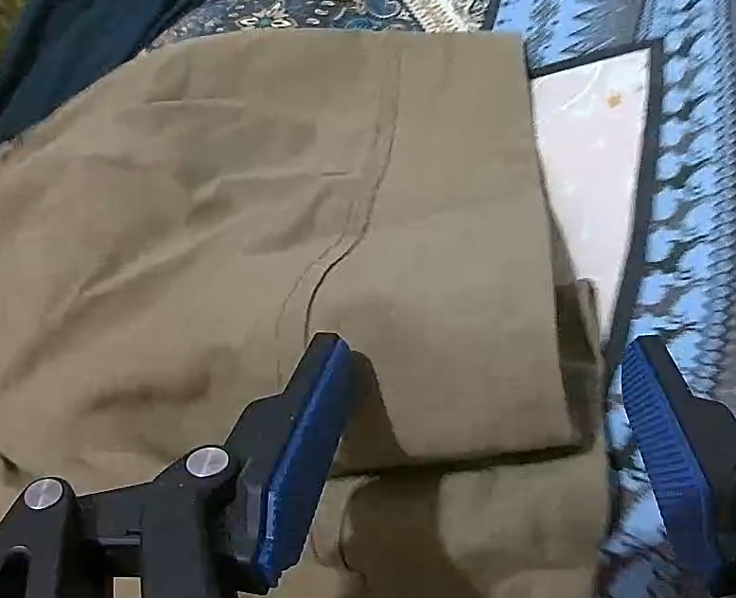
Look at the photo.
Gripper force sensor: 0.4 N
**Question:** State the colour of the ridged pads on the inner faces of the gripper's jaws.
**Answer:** The ridged pads are blue.

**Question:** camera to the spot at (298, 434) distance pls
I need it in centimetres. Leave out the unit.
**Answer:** 9.3

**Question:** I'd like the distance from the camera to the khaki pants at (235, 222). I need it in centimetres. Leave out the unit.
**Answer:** 20.0

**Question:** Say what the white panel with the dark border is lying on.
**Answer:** The white panel is lying on a blue patterned fabric.

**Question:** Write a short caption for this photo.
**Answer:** Gripper reaching over folded tan cloth

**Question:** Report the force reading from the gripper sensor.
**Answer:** 0.4 N

